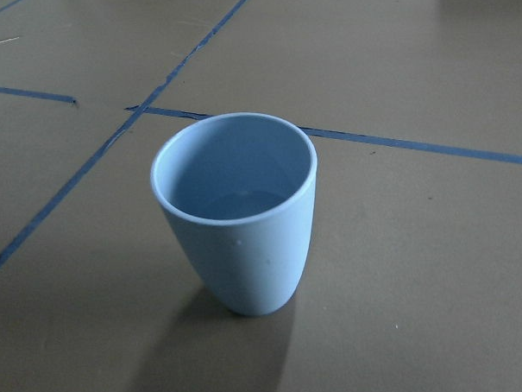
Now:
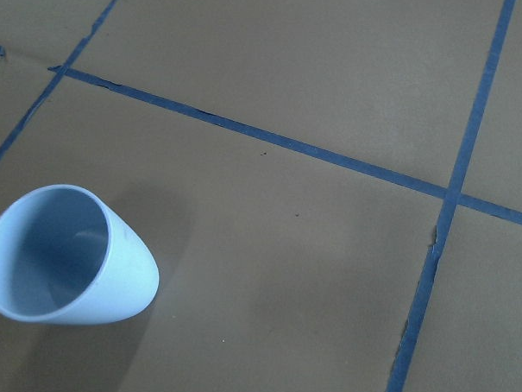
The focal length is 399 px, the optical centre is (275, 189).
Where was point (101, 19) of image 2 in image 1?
[175, 73]
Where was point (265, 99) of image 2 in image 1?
[357, 114]
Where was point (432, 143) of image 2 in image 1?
out of view
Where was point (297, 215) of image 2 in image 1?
[430, 197]
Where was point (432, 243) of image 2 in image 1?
out of view
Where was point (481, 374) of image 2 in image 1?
out of view
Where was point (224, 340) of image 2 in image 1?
[398, 326]
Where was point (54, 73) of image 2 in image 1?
[132, 112]
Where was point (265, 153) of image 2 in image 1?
[374, 152]
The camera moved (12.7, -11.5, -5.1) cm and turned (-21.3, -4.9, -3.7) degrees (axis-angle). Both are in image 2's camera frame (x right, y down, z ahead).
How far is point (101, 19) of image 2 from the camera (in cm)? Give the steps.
Same point in image 1: (175, 73)
Lens distortion: small
With the camera's turn undone = (175, 73) rotated by (21.3, 4.9, 3.7) degrees = (208, -120)
Disparity in y = -120 - 19 = -139 px
Pixels from centre = -120 - 189 = -309 px
Depth = (focal length * move down - pixels from centre * move ahead) / disparity = (399 * (-11.5) - (-309) * (-5.1)) / (-139) = (-4588.5 - 1575.9) / (-139) = -6164.4 / (-139) = 44.3 cm
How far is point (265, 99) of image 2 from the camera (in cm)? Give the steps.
Same point in image 1: (357, 114)
Lens distortion: small
With the camera's turn undone = (357, 114) rotated by (21.3, 4.9, 3.7) degrees = (421, -56)
Disparity in x = 421 - 265 = 156 px
Pixels from centre = 421 - 275 = 146 px
Depth = (focal length * move right - pixels from centre * move ahead) / disparity = (399 * 12.7 - 146 * (-5.1)) / 156 = (5067.3 - (-744.6)) / 156 = 5811.9 / 156 = 37.3 cm
